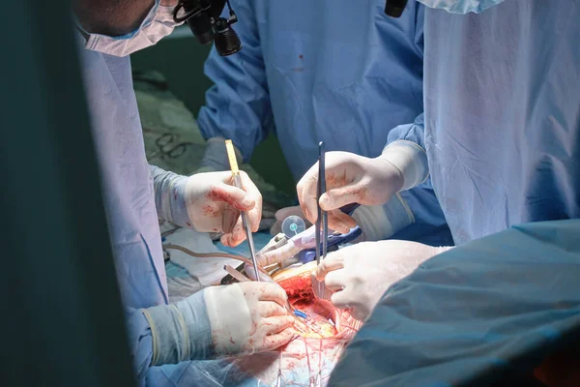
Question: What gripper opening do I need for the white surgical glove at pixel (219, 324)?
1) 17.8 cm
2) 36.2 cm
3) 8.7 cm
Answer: 3

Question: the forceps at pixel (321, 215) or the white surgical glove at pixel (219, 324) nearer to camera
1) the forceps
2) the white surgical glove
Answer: 2

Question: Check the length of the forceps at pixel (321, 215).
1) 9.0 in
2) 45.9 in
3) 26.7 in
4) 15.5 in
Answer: 1

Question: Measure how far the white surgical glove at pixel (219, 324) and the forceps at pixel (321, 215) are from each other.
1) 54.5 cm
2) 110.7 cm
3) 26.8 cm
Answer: 3

